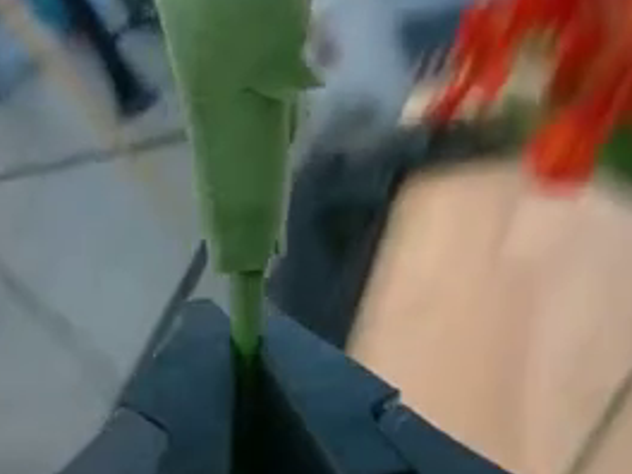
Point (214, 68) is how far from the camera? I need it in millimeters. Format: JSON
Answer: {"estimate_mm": 84}
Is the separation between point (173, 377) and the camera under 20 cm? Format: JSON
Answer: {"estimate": true}
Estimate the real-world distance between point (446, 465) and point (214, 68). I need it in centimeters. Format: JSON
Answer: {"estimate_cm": 4.6}
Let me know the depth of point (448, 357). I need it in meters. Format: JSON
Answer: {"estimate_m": 0.684}
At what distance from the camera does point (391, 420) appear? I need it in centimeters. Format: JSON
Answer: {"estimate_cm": 7.5}
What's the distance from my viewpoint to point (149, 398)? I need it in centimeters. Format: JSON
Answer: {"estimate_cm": 7.5}
